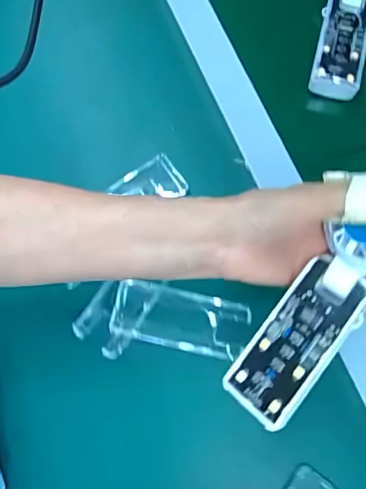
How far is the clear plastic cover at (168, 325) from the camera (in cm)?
38.4
